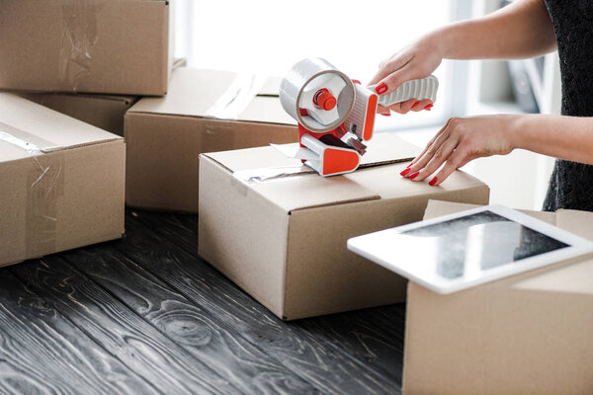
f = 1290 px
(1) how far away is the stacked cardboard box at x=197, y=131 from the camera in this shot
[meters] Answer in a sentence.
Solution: That's 2.03 m.
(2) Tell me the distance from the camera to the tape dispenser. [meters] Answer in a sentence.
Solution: The camera is 1.75 m from the tape dispenser.
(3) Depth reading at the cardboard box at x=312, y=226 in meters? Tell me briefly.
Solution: Somewhere near 1.67 m.
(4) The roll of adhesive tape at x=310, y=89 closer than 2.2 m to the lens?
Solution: yep
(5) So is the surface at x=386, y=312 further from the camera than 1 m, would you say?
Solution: yep
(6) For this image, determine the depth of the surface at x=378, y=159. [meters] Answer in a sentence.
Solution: The surface at x=378, y=159 sits about 1.85 m away.
